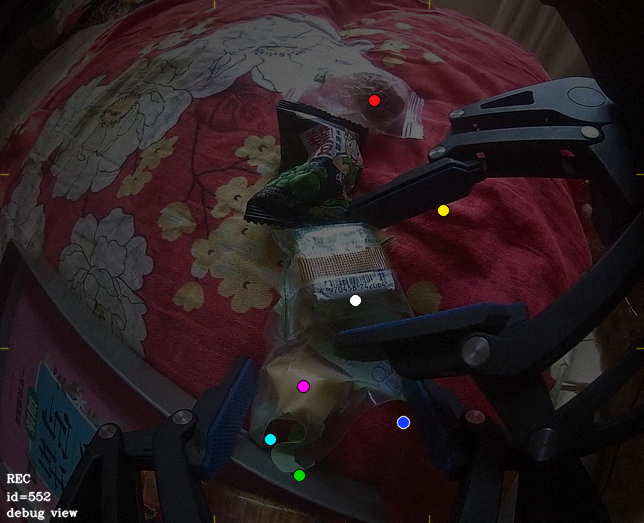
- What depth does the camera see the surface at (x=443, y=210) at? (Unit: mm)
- ~129 mm
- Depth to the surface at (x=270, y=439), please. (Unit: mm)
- ~95 mm
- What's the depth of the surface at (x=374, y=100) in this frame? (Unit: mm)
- ~133 mm
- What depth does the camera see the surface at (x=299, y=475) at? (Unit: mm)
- ~87 mm
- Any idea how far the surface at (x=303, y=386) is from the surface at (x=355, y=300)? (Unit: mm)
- ~36 mm
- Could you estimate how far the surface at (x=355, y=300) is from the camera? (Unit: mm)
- ~99 mm
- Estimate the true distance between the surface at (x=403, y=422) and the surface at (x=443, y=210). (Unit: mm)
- ~103 mm
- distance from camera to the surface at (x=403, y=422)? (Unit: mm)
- ~103 mm
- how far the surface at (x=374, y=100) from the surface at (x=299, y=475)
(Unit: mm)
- ~183 mm
